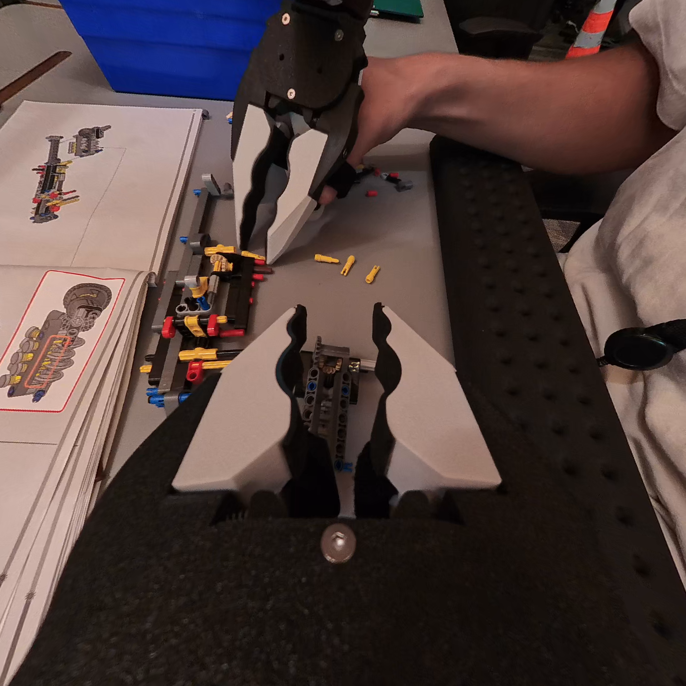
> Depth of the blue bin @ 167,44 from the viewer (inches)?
12.6 inches
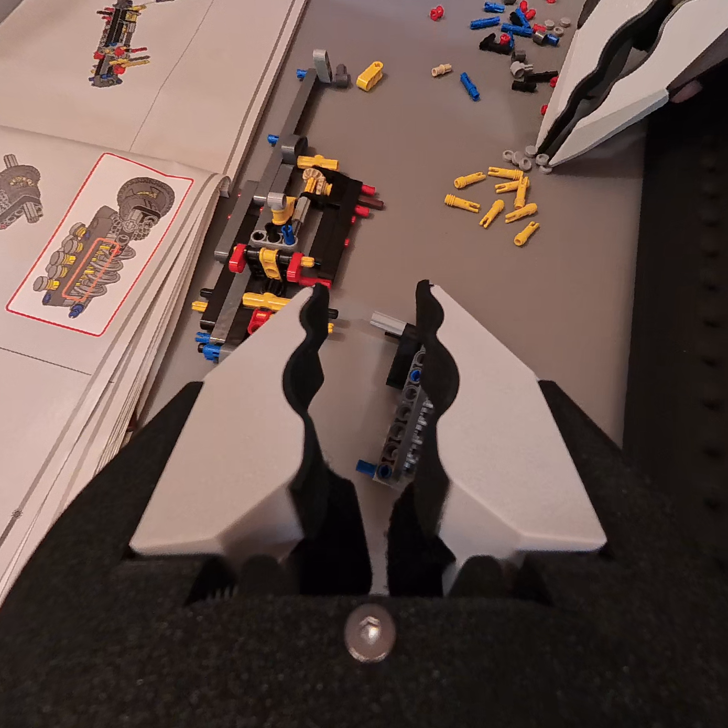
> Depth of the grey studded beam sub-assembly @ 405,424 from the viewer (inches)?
6.6 inches
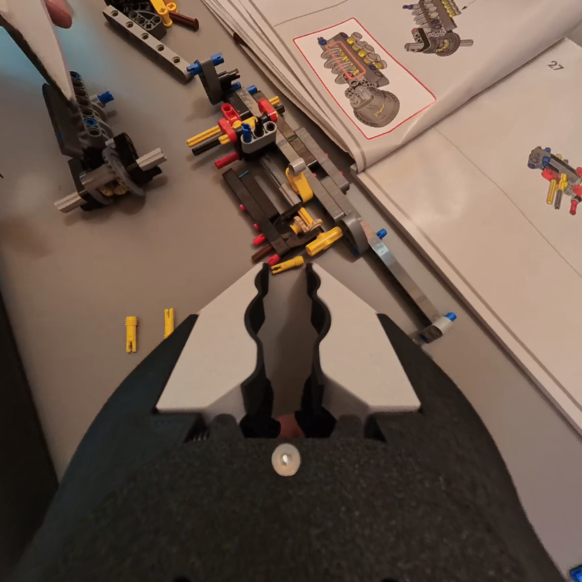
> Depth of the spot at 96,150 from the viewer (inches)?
5.8 inches
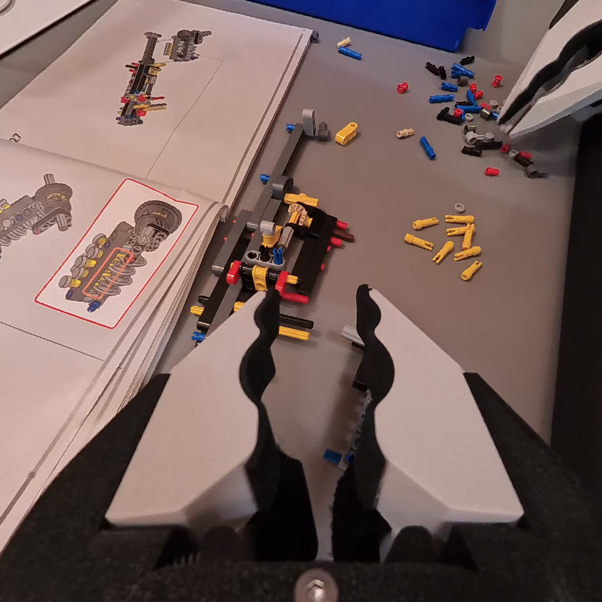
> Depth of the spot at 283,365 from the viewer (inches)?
8.2 inches
